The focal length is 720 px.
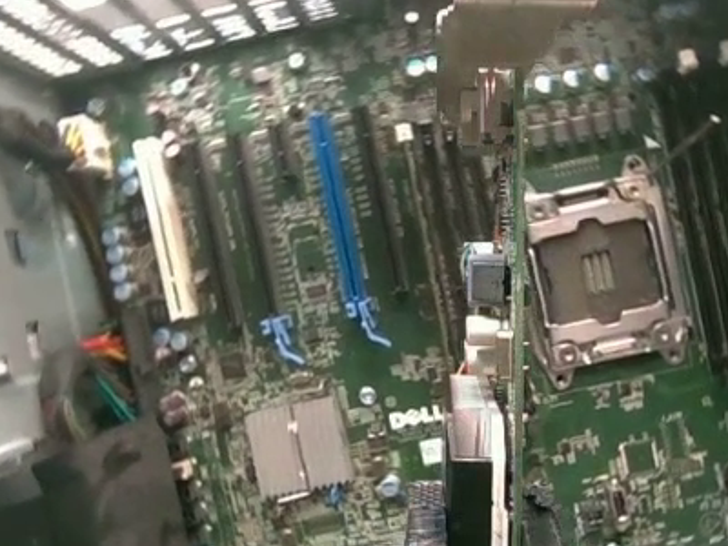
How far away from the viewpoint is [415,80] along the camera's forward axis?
345 millimetres

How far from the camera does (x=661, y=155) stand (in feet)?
1.087

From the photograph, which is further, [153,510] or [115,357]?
[115,357]

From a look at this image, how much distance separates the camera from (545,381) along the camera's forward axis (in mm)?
337

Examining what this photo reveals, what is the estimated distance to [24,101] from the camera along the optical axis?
1.108 ft

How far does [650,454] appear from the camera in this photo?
332 millimetres

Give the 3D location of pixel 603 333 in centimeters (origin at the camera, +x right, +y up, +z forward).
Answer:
(11.4, -2.9, 33.0)

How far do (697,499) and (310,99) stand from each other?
27.0 centimetres

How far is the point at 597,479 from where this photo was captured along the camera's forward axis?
0.334m

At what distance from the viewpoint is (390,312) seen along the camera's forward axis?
346 mm

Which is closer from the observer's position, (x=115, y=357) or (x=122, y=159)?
(x=115, y=357)

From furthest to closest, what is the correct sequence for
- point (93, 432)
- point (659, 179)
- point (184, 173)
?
point (184, 173), point (659, 179), point (93, 432)

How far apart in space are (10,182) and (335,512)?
0.673 ft

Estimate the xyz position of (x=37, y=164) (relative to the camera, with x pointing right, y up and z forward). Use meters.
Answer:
(-0.136, 0.045, 0.316)

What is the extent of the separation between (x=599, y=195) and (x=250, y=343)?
0.598 ft

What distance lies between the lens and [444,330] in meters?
0.326

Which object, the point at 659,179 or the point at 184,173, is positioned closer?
the point at 659,179

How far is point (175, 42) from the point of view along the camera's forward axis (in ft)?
1.130

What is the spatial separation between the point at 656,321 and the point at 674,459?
0.068m

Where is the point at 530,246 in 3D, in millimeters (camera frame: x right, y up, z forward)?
(79, 13, 334)

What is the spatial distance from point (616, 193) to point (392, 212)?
107 mm

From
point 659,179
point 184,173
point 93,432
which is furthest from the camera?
point 184,173

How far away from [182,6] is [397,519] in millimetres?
250
